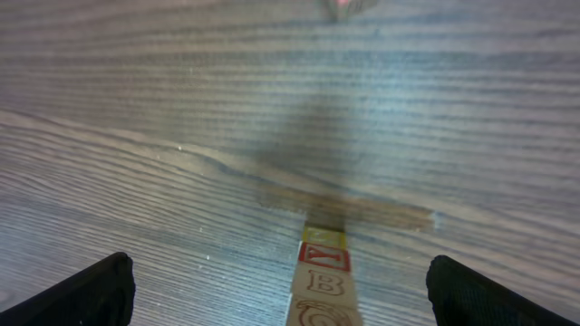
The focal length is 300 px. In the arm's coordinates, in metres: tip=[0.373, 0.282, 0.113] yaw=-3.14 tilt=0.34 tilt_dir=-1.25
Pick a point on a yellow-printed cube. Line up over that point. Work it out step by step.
Yellow-printed cube: pixel (317, 235)
Where the gripper would land: (306, 192)
Gap right in the picture ~ 0.009 m
Gap up in the picture ~ -0.027 m
Picture right, in the arm's axes = (cos(yaw), sin(yaw)) = (cos(-3.14), sin(-3.14)) = (-1.000, -0.002)
Picture up, in the arm's axes = (-sin(yaw), cos(yaw)) = (0.002, -1.000)
Move = gap right * picture right + gap up * picture up = 0.009 * (-1.000, -0.002) + (-0.027) * (0.002, -1.000) = (-0.009, 0.027) m
Target = tip + move = (0.373, 0.282) + (-0.009, 0.027) = (0.364, 0.309) m
Distance to move = sqrt((-0.009)**2 + 0.027**2) = 0.028 m
Lined up already (within 0.02 m)? 0.028 >= 0.02, so no
